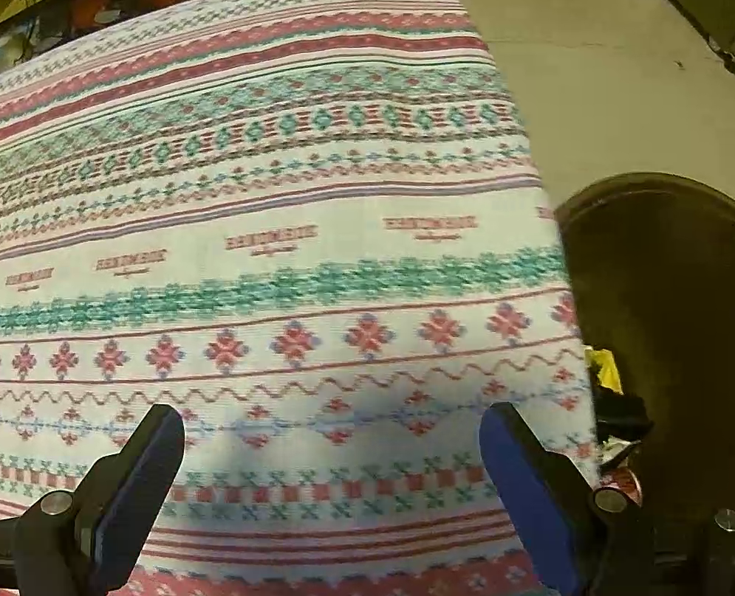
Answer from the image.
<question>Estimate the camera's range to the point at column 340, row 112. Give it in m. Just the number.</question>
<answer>0.218</answer>
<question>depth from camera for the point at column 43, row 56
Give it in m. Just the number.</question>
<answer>0.283</answer>
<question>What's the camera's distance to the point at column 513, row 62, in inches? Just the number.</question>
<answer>26.7</answer>
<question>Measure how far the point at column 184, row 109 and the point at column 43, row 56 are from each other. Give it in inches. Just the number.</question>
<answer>8.5</answer>
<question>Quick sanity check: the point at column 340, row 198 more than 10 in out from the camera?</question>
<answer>no</answer>
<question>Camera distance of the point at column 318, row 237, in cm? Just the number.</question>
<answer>18.9</answer>
